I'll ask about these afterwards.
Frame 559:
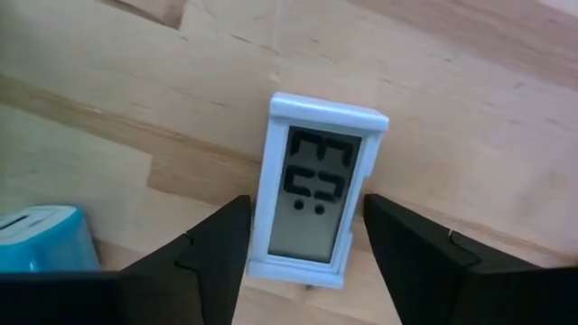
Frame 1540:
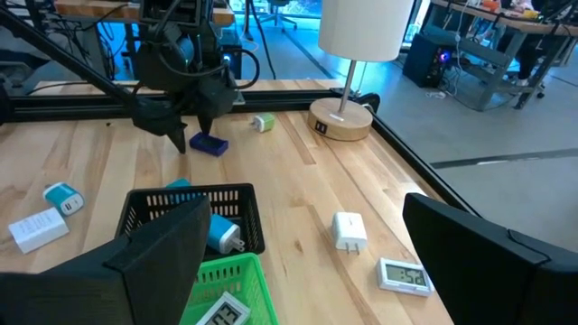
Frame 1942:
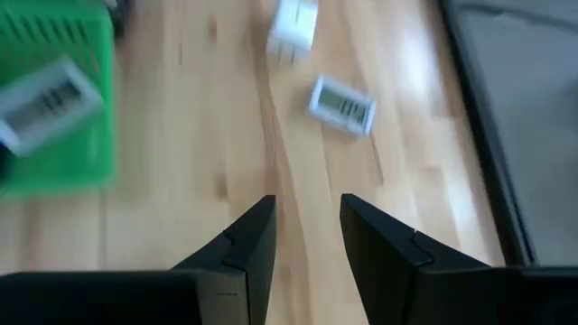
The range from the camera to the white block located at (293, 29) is 25.7 cm.
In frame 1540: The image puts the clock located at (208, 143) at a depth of 53.3 cm.
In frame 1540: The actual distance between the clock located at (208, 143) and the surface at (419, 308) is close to 40.7 cm.
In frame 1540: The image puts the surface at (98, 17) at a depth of 133.4 cm.
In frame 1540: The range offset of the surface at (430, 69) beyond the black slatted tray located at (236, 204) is 285.6 cm.
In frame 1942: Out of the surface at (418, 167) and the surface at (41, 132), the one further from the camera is the surface at (418, 167).
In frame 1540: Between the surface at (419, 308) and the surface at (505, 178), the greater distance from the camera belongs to the surface at (505, 178).
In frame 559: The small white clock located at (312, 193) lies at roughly 9.4 cm from the camera.
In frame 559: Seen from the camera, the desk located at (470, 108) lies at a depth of 9.4 cm.
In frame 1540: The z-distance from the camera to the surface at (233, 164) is 51.2 cm.
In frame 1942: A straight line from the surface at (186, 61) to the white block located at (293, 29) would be 9.7 cm long.
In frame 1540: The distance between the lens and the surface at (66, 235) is 36.2 cm.
